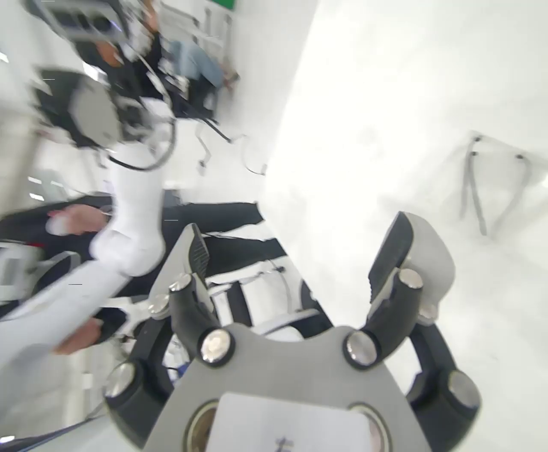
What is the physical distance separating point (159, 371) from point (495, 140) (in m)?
0.326

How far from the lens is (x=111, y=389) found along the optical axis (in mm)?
55

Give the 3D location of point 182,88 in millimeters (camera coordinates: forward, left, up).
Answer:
(1680, 950, 1083)

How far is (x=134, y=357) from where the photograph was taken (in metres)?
0.065

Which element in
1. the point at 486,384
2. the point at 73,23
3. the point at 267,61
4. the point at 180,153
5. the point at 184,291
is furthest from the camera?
the point at 180,153

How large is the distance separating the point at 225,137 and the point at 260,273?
155.5cm

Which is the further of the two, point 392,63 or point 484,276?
point 392,63

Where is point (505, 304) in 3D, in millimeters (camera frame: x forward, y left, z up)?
(212, -239, -104)

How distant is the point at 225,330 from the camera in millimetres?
60

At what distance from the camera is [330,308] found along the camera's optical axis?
1.376ft

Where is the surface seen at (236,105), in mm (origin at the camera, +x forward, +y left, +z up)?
(2030, 576, 1126)

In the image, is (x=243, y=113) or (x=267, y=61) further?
(x=243, y=113)

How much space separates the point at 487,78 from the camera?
203 mm

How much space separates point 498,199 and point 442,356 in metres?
0.231

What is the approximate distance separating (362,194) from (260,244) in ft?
2.498

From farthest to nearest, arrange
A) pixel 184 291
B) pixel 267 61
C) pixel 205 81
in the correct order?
pixel 205 81 > pixel 267 61 > pixel 184 291

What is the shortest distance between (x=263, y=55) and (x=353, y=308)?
6.372 feet

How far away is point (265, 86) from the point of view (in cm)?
160.1

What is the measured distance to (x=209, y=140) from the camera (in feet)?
8.978

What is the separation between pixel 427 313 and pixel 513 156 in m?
0.236

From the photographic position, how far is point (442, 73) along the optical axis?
0.761 feet

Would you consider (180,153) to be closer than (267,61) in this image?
No

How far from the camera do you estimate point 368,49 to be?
0.296 meters
